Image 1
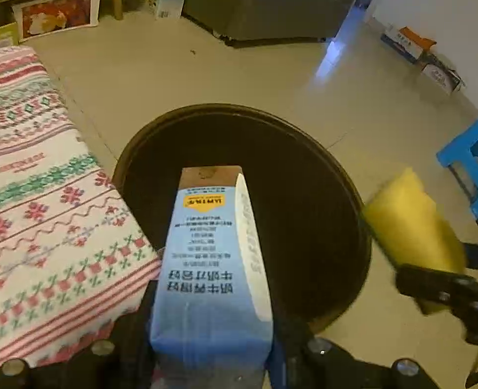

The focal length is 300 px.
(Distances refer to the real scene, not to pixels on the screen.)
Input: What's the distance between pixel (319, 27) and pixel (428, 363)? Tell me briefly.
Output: The estimated distance from pixel (428, 363) to pixel (319, 27) is 1483 mm.
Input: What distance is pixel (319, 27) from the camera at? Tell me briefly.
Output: Pixel (319, 27) lies at roughly 1352 mm from the camera.
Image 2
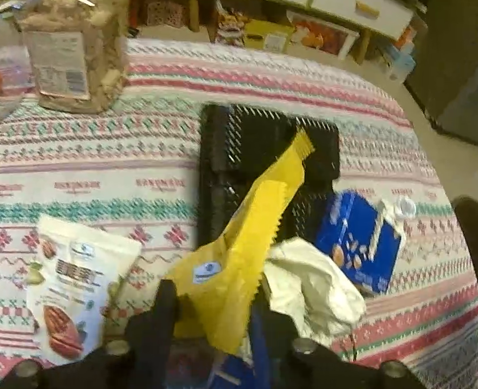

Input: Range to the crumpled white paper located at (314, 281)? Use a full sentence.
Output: The depth of the crumpled white paper located at (314, 281) is 161 mm.
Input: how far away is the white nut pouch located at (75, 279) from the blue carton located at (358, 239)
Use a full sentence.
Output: The blue carton located at (358, 239) and the white nut pouch located at (75, 279) sit about 200 mm from each other.
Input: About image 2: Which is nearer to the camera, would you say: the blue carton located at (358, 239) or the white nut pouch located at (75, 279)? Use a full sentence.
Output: In the depth comparison of the blue carton located at (358, 239) and the white nut pouch located at (75, 279), the closer one is the white nut pouch.
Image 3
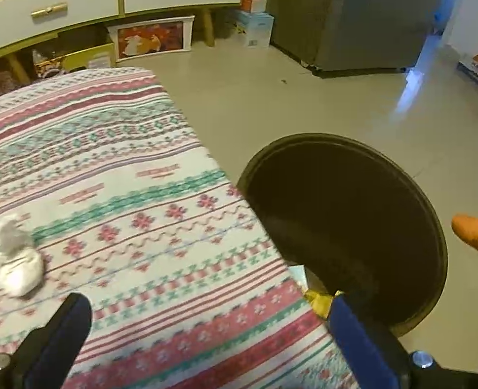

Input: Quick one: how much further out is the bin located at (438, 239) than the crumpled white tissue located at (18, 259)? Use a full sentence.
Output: The offset in depth of the bin located at (438, 239) relative to the crumpled white tissue located at (18, 259) is 142 mm.
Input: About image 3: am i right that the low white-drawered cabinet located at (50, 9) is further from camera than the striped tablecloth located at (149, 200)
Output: Yep.
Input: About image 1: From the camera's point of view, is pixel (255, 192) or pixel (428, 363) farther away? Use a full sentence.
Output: Of pixel (428, 363) and pixel (255, 192), the camera is farther from pixel (428, 363).
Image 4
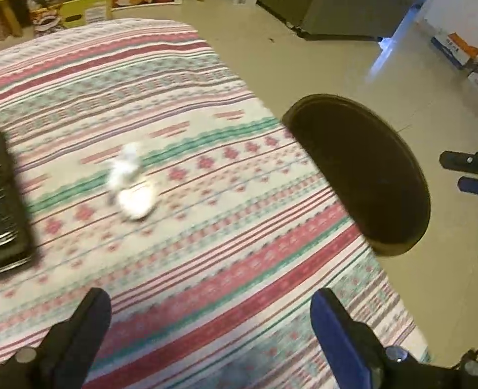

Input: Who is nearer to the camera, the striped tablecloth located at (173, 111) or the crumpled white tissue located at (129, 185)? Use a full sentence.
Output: Of the striped tablecloth located at (173, 111) and the crumpled white tissue located at (129, 185), the shallower in depth is the crumpled white tissue.
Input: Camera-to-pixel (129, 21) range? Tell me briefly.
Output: Pixel (129, 21) sits 366 mm from the camera.
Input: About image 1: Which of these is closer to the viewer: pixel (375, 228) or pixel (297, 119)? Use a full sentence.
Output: From the camera's viewpoint, the closer of pixel (375, 228) and pixel (297, 119) is pixel (375, 228).
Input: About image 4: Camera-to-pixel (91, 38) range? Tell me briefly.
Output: Along the camera's viewing axis, pixel (91, 38) is 327 mm out.
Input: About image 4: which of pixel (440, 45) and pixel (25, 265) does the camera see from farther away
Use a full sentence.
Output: Of the pair pixel (440, 45) and pixel (25, 265), the one farther out is pixel (440, 45).
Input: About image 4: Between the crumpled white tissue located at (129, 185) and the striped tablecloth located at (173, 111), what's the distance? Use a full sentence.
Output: distance from the crumpled white tissue located at (129, 185) to the striped tablecloth located at (173, 111) is roughly 111 mm
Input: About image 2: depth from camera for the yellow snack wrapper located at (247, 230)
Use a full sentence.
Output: In camera coordinates, the yellow snack wrapper located at (247, 230) has a depth of 121 mm.
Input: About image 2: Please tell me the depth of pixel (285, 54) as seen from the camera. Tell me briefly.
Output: Measured from the camera, pixel (285, 54) is 1067 mm away.
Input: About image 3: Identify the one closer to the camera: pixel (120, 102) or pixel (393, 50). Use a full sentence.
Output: In the comparison between pixel (120, 102) and pixel (393, 50), the closer to the camera is pixel (120, 102).
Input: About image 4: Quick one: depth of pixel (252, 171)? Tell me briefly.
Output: Pixel (252, 171) appears at a camera distance of 285 mm.
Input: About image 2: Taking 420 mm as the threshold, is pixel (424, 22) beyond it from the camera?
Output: Yep.
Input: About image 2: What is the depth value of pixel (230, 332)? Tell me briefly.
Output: The camera sees pixel (230, 332) at a depth of 106 mm.
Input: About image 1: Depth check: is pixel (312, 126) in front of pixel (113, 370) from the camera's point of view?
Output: Nope.
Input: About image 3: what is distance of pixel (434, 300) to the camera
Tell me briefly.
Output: Pixel (434, 300) sits 248 mm from the camera.
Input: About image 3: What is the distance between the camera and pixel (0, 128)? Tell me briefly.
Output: Pixel (0, 128) appears at a camera distance of 269 mm.
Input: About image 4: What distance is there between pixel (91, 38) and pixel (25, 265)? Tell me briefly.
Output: The 3D distance between pixel (91, 38) and pixel (25, 265) comes to 299 mm.
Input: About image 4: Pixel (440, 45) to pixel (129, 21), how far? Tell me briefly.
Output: Going straight from pixel (440, 45) to pixel (129, 21) covers 2895 mm.
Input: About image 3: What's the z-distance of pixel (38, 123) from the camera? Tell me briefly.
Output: The distance from the camera to pixel (38, 123) is 280 mm.
